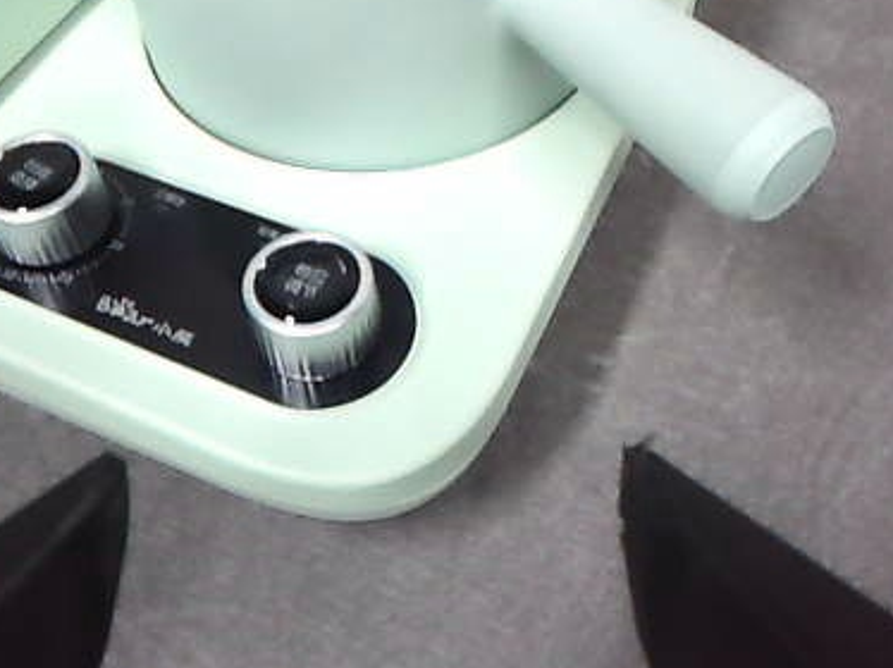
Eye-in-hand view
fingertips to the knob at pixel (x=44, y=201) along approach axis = 16.6 centimeters
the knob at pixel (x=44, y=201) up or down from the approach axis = down
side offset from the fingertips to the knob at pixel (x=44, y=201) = 8.7 centimeters to the left
